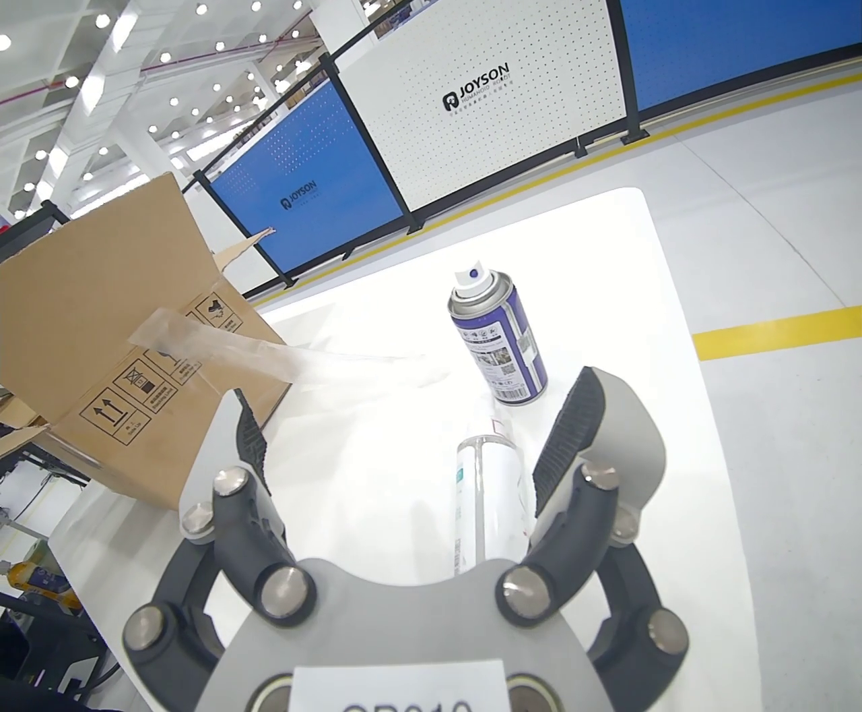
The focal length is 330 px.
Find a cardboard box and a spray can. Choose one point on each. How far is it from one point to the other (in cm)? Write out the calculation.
Cardboard box: pixel (130, 414), depth ≈ 28.1 cm
Spray can: pixel (486, 310), depth ≈ 18.8 cm
Difference in the image plane ≈ 30.5 cm
Depth difference = 28.1 - 18.8 = 9.3 cm
Distance = √(difference in the image plane² + depth difference²) = √(30.5² + 9.3²) = 31.9 cm
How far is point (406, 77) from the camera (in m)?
1.862
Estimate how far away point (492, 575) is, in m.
0.061
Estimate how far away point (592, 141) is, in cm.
190.9
